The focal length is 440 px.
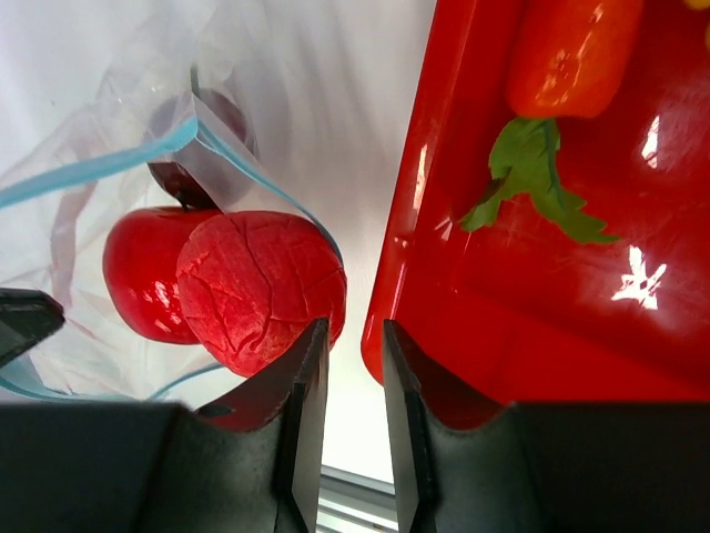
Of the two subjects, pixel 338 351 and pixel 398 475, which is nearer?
pixel 398 475

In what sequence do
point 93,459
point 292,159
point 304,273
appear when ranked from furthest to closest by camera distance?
1. point 292,159
2. point 304,273
3. point 93,459

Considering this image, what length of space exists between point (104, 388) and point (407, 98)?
0.52 meters

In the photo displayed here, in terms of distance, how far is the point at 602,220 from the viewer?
0.20 meters

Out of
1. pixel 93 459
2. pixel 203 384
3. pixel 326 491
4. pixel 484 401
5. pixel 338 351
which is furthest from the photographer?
pixel 203 384

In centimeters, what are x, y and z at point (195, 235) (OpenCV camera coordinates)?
(-6.0, -1.3, 15.9)

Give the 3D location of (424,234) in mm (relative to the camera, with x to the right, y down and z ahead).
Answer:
(25, -14, 167)

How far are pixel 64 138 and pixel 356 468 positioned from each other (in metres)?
0.38

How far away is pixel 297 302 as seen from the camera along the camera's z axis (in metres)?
0.15

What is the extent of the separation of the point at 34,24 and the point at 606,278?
0.44m

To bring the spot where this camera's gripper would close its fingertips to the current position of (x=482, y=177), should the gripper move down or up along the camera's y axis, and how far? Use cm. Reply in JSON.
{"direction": "up", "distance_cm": 6.1}

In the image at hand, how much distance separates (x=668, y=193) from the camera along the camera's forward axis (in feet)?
0.60

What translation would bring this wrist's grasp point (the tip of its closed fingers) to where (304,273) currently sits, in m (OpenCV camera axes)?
(-0.018, -0.018, 0.010)

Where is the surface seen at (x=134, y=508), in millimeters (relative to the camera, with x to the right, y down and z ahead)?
(-16, 17, 31)

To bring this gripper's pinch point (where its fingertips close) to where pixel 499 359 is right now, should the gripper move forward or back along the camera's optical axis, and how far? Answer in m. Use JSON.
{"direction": "forward", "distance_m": 0.061}

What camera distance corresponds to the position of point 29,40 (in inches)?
13.67

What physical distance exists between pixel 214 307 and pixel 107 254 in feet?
0.26

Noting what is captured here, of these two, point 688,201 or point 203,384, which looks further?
point 203,384

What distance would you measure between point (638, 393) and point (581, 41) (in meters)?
0.16

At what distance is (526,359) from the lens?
0.21 metres

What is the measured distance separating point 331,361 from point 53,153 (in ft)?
1.05

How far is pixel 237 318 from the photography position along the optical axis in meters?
0.15

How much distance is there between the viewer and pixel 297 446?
8.0 cm

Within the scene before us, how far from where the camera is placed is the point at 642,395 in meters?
0.20

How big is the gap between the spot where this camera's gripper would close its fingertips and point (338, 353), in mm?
175

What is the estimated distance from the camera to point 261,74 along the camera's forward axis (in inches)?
10.15

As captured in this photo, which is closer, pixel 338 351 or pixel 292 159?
pixel 292 159
